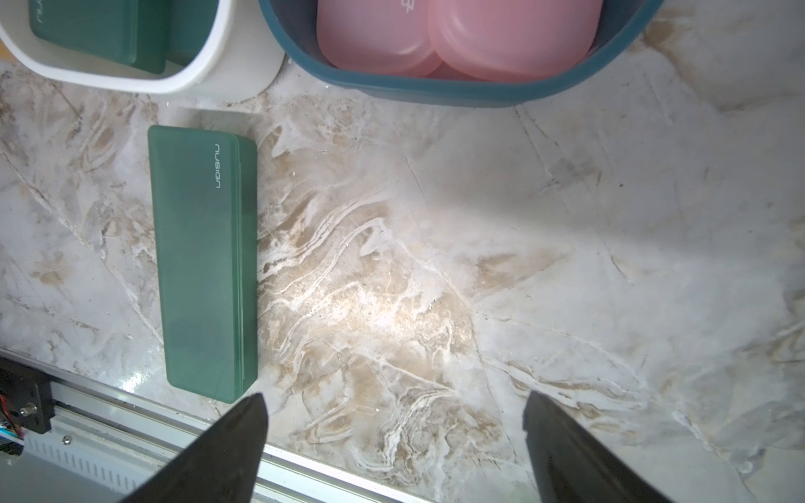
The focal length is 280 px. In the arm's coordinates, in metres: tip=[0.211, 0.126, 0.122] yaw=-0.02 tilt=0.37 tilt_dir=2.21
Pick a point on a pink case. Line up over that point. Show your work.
Pink case: pixel (373, 35)
Spot straight below the gripper: (434, 298)
Gap right in the image ≈ -0.030 m
Gap up in the image ≈ 0.140 m
Image right, in the arm's axes = (cos(yaw), sin(yaw)) = (cos(-0.02), sin(-0.02)) = (1.000, -0.020)
Image up, in the arm's axes = (-sin(yaw), cos(yaw)) = (0.020, 1.000)
Move = gap right * image right + gap up * image up = -0.030 * (1.000, -0.020) + 0.140 * (0.020, 1.000) = (-0.027, 0.141) m
Target = tip + move = (0.211, 0.126) + (-0.027, 0.141) = (0.184, 0.267) m
Length of the move = sqrt((-0.027)^2 + 0.141^2) = 0.144 m
Already lined up (within 0.02 m)? 0.144 >= 0.02, so no
